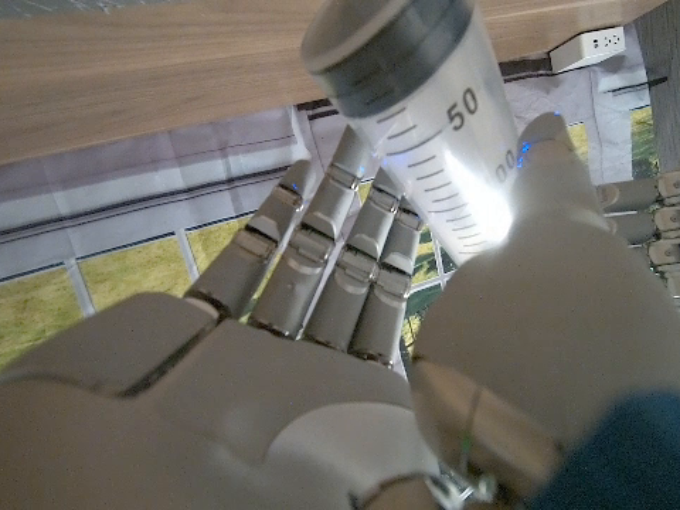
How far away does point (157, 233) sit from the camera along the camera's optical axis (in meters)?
0.461

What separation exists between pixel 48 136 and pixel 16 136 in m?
0.026

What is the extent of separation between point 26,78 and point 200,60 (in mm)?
131

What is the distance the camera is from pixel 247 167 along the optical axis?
0.494 m

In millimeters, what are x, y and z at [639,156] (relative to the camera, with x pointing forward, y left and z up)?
(699, -712, 216)

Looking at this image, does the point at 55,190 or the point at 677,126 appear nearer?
the point at 55,190

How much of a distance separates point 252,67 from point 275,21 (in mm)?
75

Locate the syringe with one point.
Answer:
(425,119)

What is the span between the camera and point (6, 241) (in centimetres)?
42.2

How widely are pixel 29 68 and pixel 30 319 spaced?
297 mm

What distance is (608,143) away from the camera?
67.6 cm

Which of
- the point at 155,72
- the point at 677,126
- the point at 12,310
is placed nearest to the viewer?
the point at 155,72

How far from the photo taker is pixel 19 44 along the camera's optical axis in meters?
0.244

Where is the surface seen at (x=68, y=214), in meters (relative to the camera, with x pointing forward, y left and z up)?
(0.437, 0.342, 0.046)

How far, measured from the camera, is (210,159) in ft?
1.581

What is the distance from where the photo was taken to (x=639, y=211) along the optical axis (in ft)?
0.637

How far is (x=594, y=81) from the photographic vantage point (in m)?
0.672

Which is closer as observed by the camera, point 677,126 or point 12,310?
point 12,310
